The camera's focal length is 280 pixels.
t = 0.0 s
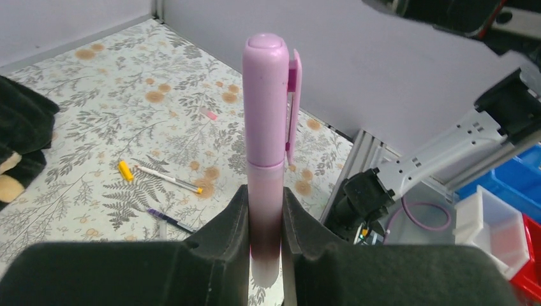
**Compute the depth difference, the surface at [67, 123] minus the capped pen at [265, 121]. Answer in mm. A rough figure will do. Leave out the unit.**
444

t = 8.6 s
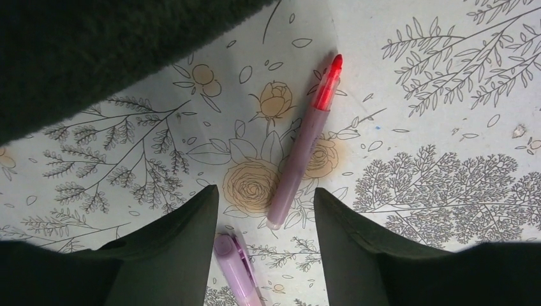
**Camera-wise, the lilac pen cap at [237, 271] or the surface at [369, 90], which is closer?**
surface at [369, 90]

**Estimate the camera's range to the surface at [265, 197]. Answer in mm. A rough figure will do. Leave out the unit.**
169

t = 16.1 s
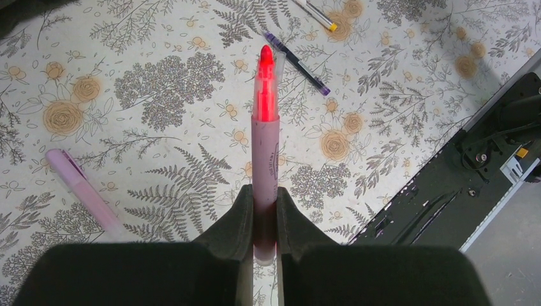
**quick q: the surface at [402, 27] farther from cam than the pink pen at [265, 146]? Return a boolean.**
True

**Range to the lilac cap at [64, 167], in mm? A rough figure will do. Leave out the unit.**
282

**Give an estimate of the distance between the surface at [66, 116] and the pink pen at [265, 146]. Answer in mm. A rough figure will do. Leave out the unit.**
306

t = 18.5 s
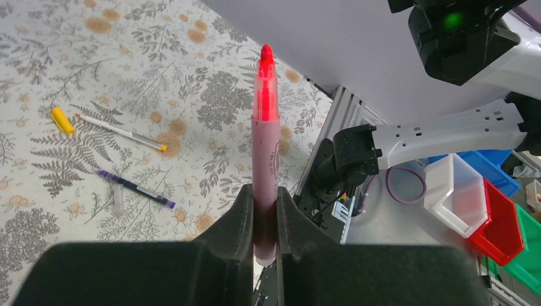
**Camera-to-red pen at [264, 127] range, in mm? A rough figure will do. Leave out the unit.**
103

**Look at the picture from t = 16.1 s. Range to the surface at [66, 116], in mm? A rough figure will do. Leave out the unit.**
305

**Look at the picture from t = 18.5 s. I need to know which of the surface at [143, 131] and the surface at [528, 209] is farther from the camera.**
surface at [528, 209]

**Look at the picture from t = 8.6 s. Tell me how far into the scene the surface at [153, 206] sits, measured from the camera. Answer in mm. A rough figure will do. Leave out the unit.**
178

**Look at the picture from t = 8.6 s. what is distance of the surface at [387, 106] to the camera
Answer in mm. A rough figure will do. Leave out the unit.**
138

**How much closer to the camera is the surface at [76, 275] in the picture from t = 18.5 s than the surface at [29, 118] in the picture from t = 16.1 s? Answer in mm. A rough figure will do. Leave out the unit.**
265

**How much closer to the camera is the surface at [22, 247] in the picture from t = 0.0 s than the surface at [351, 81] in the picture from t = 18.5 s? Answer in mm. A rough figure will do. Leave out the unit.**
342

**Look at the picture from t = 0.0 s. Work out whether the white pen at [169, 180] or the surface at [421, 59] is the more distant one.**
surface at [421, 59]

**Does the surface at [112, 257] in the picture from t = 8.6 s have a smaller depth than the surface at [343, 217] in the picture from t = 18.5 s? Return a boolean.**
True

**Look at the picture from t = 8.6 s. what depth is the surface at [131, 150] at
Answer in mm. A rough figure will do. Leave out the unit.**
158

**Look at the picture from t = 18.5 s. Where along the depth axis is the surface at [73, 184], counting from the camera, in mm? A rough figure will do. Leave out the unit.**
362

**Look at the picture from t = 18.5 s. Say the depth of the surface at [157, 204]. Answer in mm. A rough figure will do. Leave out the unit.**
398

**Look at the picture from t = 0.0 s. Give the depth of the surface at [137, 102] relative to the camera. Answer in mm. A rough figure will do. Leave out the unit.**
615

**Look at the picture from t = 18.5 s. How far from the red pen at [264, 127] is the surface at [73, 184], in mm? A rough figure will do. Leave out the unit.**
371

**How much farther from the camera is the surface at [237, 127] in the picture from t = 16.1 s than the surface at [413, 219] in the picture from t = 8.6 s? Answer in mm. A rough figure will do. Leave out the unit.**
171

